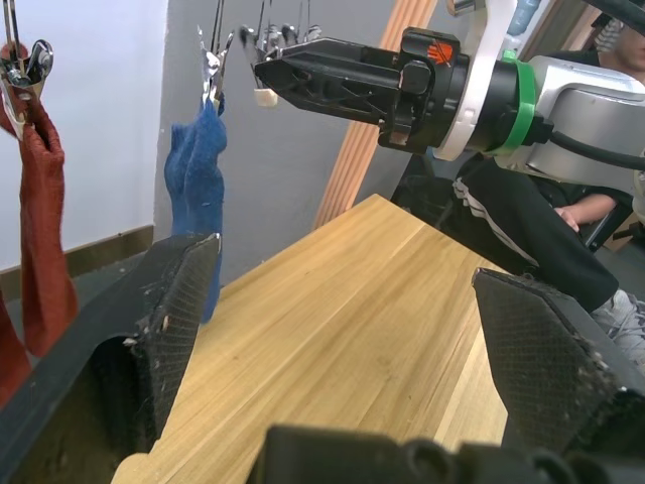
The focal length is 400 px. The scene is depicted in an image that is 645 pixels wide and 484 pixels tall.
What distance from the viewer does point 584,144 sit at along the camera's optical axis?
0.686 feet

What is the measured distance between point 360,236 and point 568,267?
0.655 metres

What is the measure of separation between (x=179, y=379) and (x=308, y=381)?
28.8 centimetres

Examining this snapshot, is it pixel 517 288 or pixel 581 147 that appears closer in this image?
pixel 517 288

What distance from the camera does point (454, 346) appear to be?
42.7cm

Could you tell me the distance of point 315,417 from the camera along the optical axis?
1.065ft

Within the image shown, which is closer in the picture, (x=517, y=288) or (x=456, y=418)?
(x=517, y=288)

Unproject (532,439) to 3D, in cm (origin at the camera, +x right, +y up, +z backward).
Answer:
(4.0, -3.7, -7.5)

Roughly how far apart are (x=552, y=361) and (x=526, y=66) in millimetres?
197

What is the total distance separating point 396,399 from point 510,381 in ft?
0.985

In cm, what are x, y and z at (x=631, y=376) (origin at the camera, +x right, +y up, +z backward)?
(4.9, -2.1, -6.2)

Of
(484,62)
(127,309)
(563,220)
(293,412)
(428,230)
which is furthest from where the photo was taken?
(563,220)

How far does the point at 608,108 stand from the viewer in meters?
0.199

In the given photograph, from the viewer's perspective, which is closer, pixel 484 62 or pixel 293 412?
pixel 484 62

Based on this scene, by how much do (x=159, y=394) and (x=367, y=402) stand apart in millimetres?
313

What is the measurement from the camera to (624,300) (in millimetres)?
935

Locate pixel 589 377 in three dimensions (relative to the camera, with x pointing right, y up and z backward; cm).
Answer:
(4.3, -2.2, -6.4)

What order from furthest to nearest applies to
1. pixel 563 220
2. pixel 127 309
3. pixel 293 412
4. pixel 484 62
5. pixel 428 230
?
1. pixel 563 220
2. pixel 428 230
3. pixel 293 412
4. pixel 484 62
5. pixel 127 309

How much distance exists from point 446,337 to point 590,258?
0.722 meters

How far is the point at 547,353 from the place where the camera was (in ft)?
0.239

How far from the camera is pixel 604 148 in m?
0.208

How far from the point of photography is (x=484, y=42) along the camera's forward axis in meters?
0.199

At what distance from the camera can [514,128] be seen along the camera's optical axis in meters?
0.214
